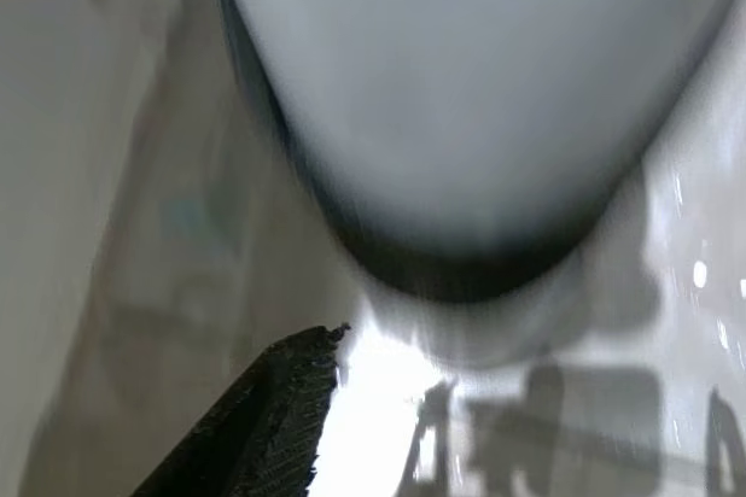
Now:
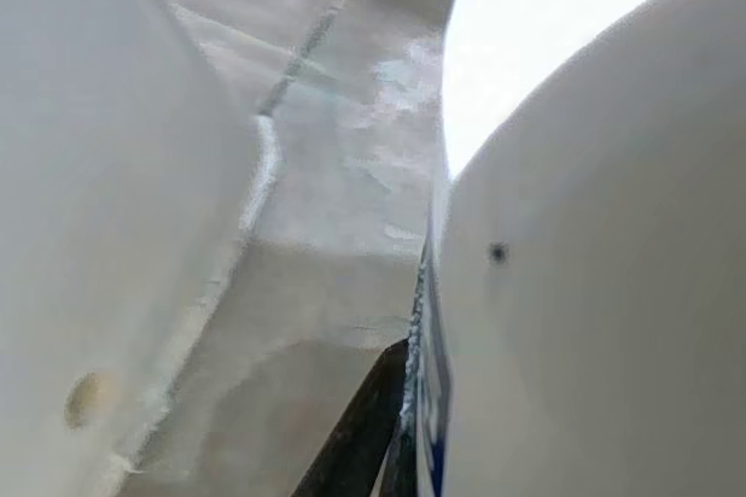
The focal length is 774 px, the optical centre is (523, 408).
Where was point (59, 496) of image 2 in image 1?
[104, 60]
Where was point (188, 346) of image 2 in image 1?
out of view
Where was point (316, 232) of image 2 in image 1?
out of view
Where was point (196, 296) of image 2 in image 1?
out of view
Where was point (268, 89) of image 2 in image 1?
out of view
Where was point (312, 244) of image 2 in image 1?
out of view
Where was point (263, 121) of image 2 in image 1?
out of view
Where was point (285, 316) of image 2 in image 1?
out of view
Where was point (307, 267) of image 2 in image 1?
out of view
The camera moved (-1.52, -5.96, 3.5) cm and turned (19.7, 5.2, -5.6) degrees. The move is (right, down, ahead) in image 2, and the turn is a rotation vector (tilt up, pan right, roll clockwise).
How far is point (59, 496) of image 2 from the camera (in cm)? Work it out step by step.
In image 1: (104, 60)
Lens distortion: small
Corrected for the turn = (104, 60) rotated by (-19.7, -5.2, 5.6) degrees = (77, 298)
Shift in y = 298 − 496 = -198 px
Pixels from centre = 298 − 408 = -110 px
Depth = (focal length × move down − pixels from centre × move ahead) / shift = (774 × (-5.96) − (-110) × 3.5) / (-198) = (-4613.04 − (-385)) / (-198) = -4228.04 / (-198) = 21.4 cm
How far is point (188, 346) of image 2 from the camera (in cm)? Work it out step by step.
In image 1: out of view, so can't triangulate
Depth ≈ 23.7 cm
